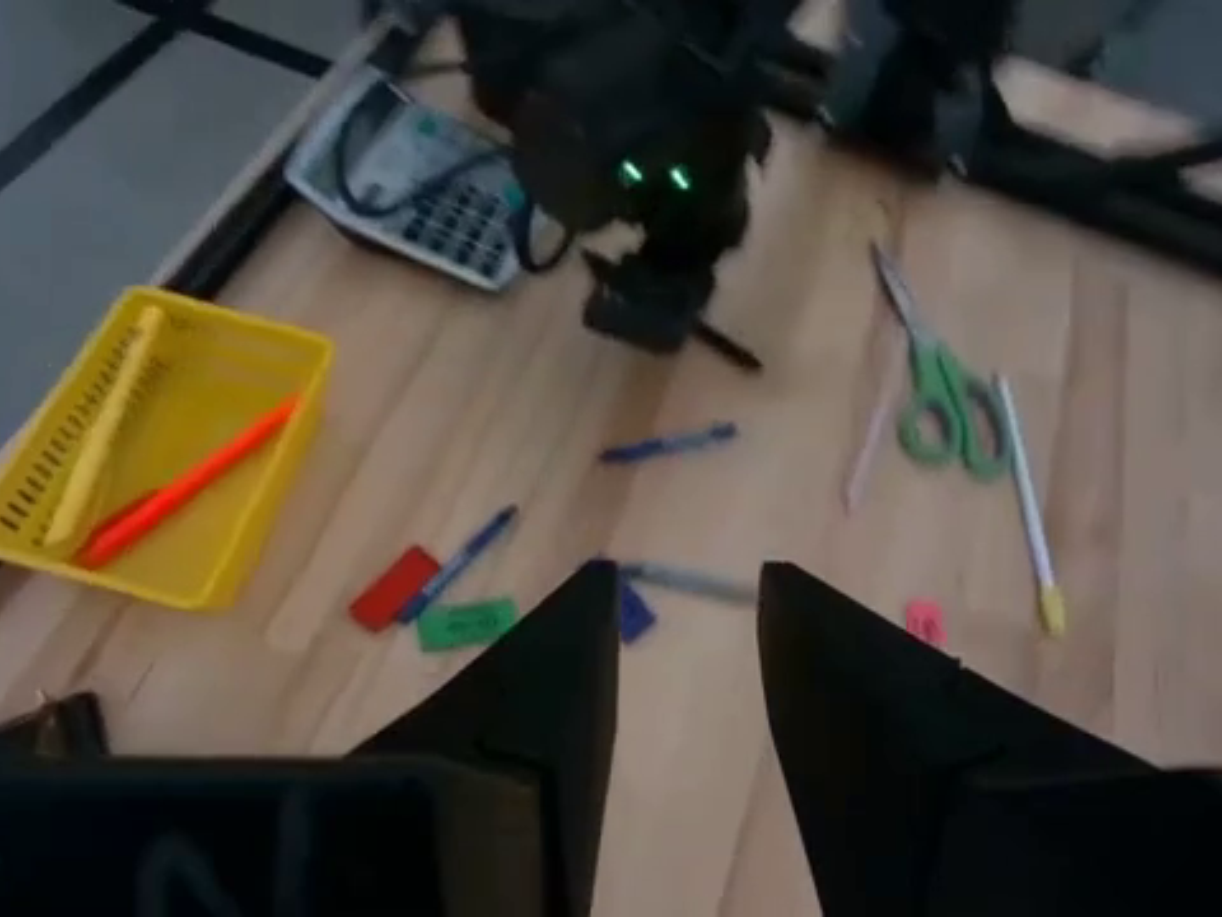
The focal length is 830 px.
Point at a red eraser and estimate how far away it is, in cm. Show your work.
Pixel: (375, 607)
Edges: (361, 622), (429, 554)
Size in pixels = √((429 - 361)² + (622 - 554)²) = 96 px
Real size ≈ 4.8 cm
Depth = focal length · real size / size in pixels = 830 · 4.8 / 96 = 41.5 cm
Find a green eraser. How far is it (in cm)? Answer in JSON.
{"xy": [454, 625], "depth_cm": 41.9}
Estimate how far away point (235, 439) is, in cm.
44.0
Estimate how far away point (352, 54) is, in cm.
58.5
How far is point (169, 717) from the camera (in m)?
0.38
